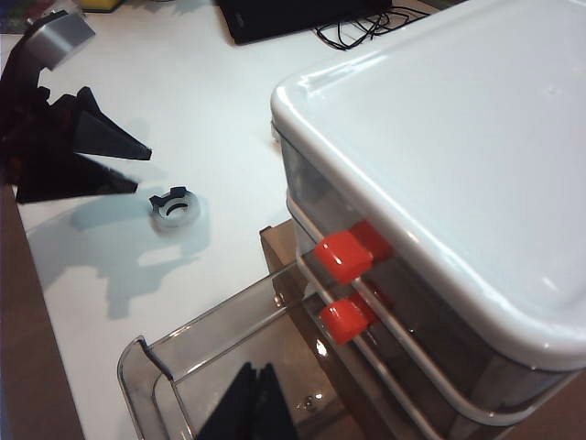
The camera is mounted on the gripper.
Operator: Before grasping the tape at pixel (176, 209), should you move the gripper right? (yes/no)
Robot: No
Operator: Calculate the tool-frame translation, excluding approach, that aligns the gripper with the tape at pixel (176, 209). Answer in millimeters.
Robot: 132 mm left and 148 mm down
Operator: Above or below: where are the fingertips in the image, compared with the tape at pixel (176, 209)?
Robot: Below
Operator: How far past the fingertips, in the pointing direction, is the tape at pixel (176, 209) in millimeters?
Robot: ~329 mm
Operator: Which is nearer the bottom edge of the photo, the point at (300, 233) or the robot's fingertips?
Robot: The robot's fingertips
